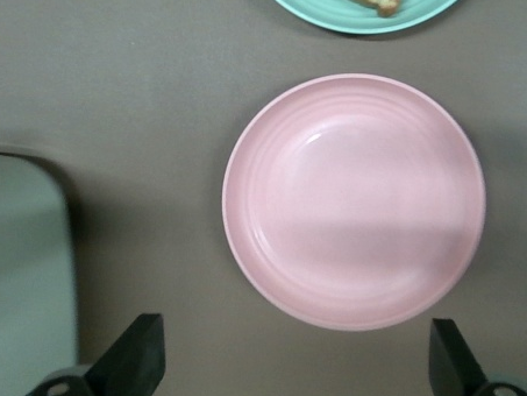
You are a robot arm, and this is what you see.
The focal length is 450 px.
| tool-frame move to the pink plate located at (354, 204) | Right: 1.3 inches, up: 0.7 inches, forward: 8.0 inches |
